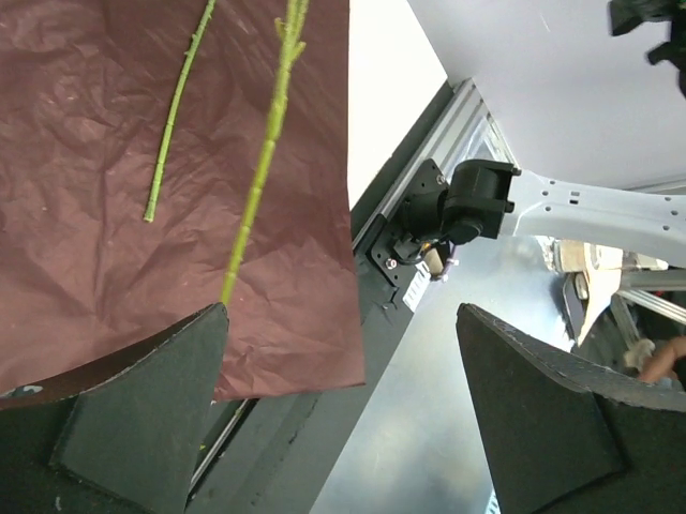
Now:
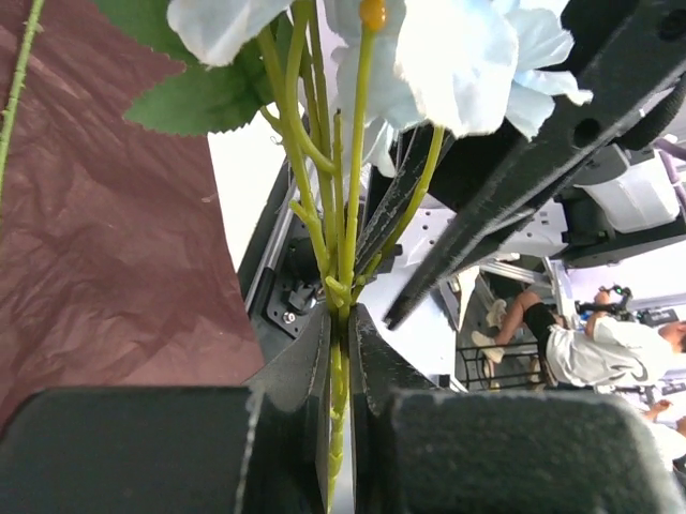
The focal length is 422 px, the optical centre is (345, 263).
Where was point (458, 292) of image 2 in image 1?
[584, 300]
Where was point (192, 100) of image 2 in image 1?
out of view
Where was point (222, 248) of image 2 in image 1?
[341, 185]
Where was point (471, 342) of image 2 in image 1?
hidden
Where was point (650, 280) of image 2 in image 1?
out of view
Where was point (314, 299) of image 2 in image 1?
[419, 255]
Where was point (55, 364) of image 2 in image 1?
[191, 237]
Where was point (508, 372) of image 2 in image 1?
hidden
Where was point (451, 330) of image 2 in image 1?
[567, 337]
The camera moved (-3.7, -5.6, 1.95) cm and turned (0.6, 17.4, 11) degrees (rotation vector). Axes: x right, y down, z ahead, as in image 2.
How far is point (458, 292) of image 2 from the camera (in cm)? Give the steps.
In image 1: (584, 300)
Lens distortion: small
With the camera's turn undone = (584, 300) rotated by (-0.6, -17.4, -11) degrees = (439, 270)
Shift in y = 270 - 292 = -22 px
Pixels from centre = 270 - 263 = 7 px
Depth = (focal length * move down - pixels from centre * move ahead) / shift = (422 * (-5.6) - 7 * 1.95) / (-22) = (-2363.2 - 13.65) / (-22) = -2376.85 / (-22) = 108.0 cm
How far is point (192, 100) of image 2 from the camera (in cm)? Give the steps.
In image 1: out of view, so can't triangulate
Estimated depth ≈ 10.8 cm
